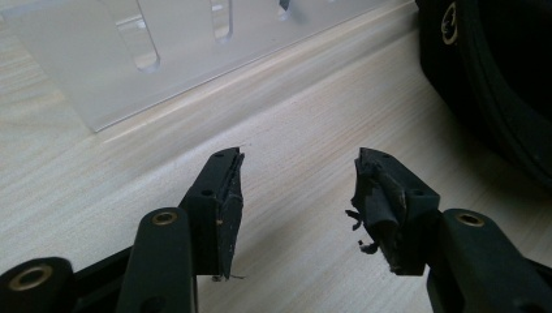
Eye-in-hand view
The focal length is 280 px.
Seen from the camera, the spot at pixel x=335, y=13 lies at a depth of 7.5 inches.
The spot at pixel x=22, y=221 and the spot at pixel x=274, y=68 are 5.8 inches apart.
The distance separating the spot at pixel x=301, y=214 and the spot at pixel x=17, y=221 is roughly 4.8 inches.
The image puts the spot at pixel x=274, y=68 at a depth of 7.0 inches.
The distance between the lens and the spot at pixel x=301, y=214 is 5.5 inches.
The distance between the lens and the spot at pixel x=22, y=221 is 4.6 inches.
The straight-line distance between the spot at pixel x=214, y=118 and the spot at pixel x=68, y=210 is 3.1 inches.
